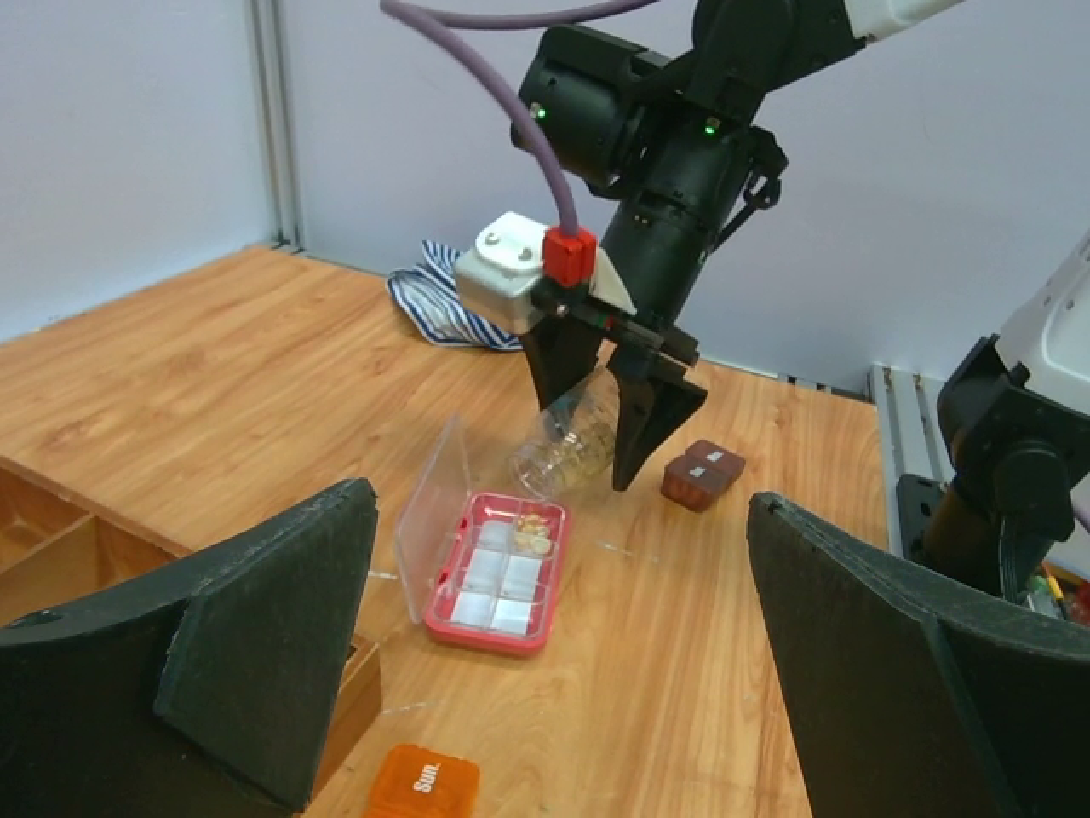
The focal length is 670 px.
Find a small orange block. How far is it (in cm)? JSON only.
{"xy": [421, 783], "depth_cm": 26.5}
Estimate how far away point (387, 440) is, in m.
0.49
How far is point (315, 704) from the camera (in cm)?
11.8
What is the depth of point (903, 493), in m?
0.50
